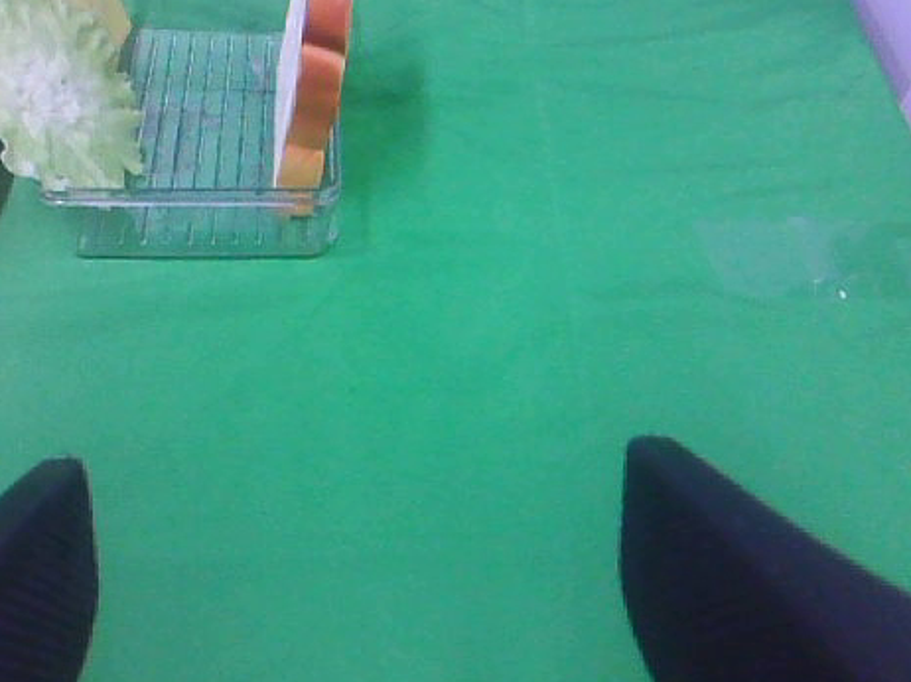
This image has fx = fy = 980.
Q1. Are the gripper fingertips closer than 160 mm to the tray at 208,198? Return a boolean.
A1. False

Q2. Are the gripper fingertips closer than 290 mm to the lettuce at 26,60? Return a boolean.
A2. False

